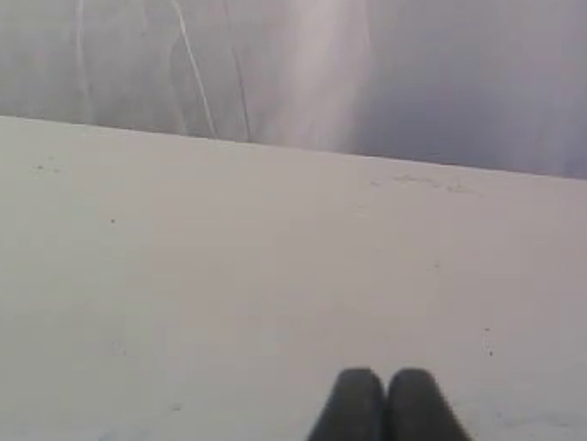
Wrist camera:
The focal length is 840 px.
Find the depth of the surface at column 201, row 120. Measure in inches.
around 39.1 in
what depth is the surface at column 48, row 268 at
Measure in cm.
around 70.3 cm
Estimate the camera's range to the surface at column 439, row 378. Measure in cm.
around 54.5 cm
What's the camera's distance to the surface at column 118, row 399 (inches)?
around 22.7 in
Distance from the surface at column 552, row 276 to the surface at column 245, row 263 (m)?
around 0.237 m
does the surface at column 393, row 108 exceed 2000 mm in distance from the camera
no
